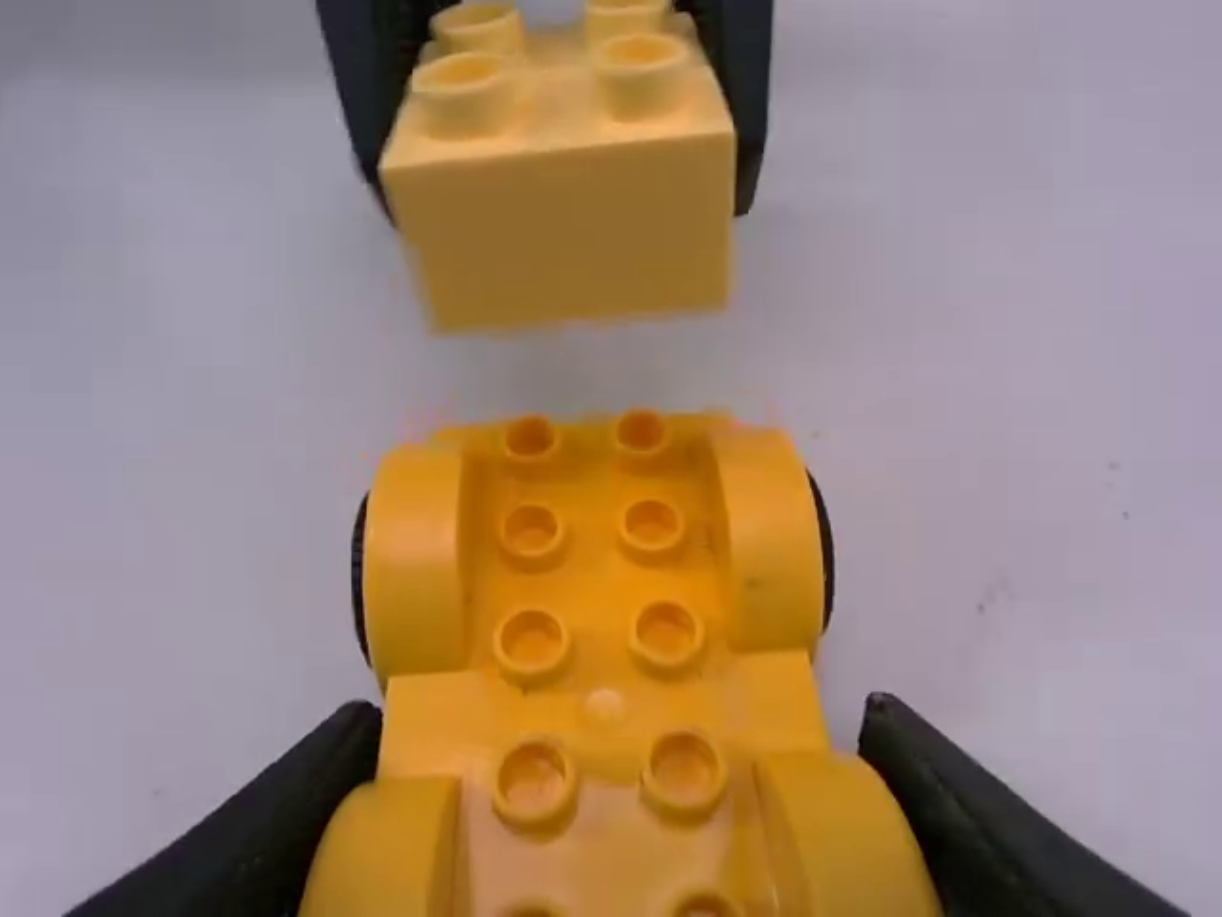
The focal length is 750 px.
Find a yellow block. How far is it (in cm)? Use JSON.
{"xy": [558, 161], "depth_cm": 6.7}
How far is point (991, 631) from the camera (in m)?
0.117
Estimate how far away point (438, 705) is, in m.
0.085
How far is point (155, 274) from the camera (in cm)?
17.9
